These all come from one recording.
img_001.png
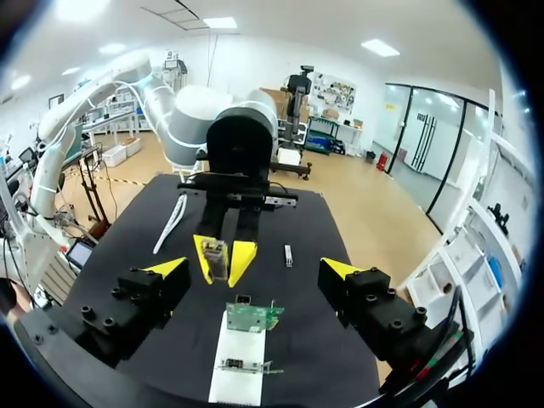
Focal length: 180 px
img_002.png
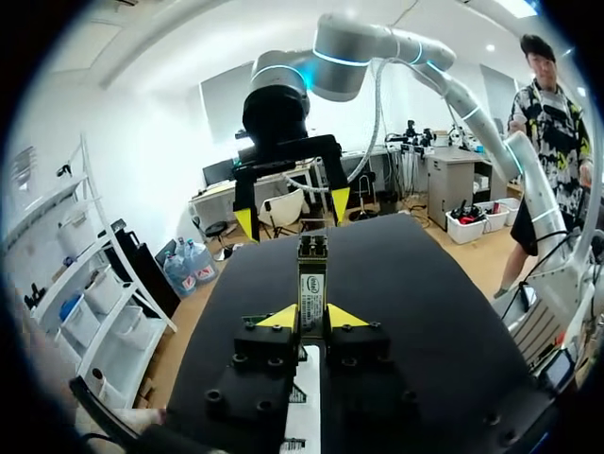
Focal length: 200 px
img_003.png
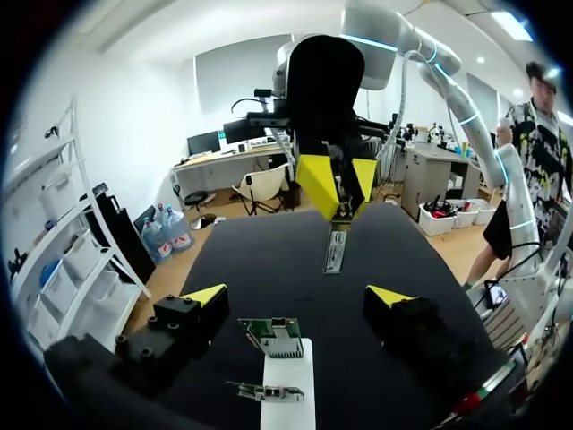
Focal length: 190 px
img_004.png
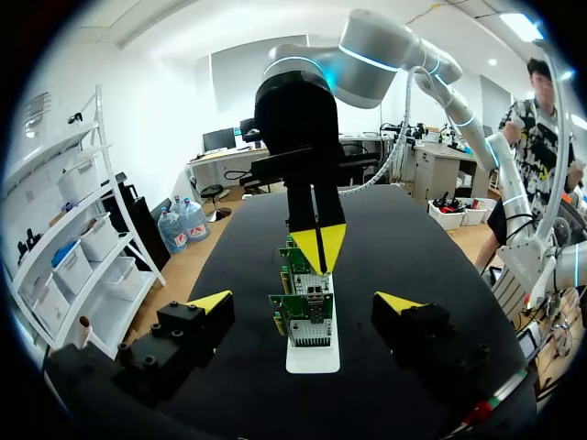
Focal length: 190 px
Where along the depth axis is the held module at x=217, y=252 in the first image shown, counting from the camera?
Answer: 12 centimeters.
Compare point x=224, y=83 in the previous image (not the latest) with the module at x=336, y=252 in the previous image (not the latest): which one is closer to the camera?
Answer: The module at x=336, y=252 in the previous image (not the latest).
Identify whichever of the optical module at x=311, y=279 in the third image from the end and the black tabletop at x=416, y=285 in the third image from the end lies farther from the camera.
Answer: The black tabletop.
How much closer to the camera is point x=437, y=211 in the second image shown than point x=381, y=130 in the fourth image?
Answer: 45 centimeters.
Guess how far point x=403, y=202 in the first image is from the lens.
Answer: 240 centimeters.
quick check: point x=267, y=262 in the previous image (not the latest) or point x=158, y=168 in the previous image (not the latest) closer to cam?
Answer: Point x=267, y=262 in the previous image (not the latest).
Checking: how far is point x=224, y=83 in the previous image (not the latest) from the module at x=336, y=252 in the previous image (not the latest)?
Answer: 323 centimeters.
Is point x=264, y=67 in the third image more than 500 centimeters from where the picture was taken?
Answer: No.
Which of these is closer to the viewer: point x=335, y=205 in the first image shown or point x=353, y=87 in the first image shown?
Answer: Point x=335, y=205 in the first image shown.
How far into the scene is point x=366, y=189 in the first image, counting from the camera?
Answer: 255 centimeters.
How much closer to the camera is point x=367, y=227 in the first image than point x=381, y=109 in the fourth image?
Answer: 69 centimeters.
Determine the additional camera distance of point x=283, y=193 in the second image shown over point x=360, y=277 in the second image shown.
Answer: 260 centimeters.
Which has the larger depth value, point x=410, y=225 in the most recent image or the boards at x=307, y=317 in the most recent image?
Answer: Point x=410, y=225 in the most recent image.
